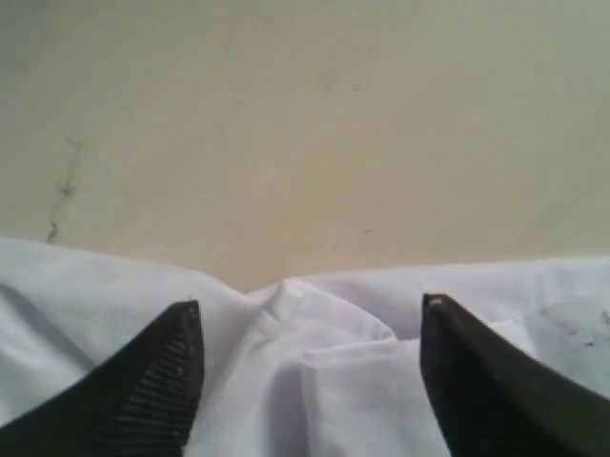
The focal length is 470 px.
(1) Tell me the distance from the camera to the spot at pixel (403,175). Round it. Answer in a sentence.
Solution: From where the picture was taken, the spot at pixel (403,175) is about 22 cm away.
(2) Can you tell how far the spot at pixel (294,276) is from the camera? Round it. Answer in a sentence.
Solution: The spot at pixel (294,276) lies at roughly 22 cm from the camera.
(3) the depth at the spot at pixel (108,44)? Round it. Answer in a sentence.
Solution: From the look of it, the spot at pixel (108,44) is 22 cm from the camera.
